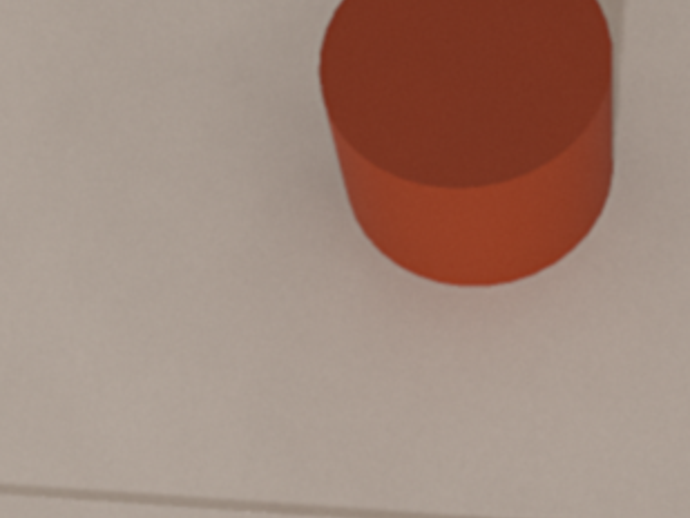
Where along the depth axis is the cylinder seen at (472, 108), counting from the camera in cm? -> 25
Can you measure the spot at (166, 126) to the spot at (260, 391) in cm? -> 4
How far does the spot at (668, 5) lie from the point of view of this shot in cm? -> 28
